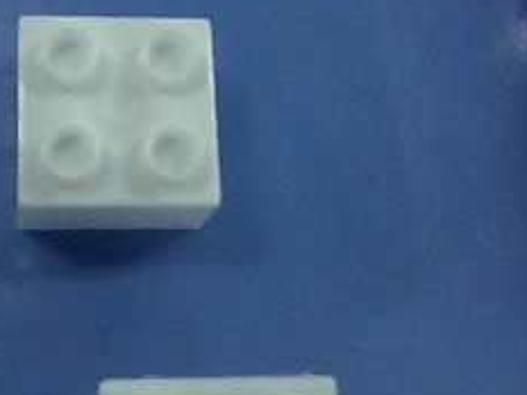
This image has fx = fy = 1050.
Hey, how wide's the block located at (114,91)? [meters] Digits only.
0.031
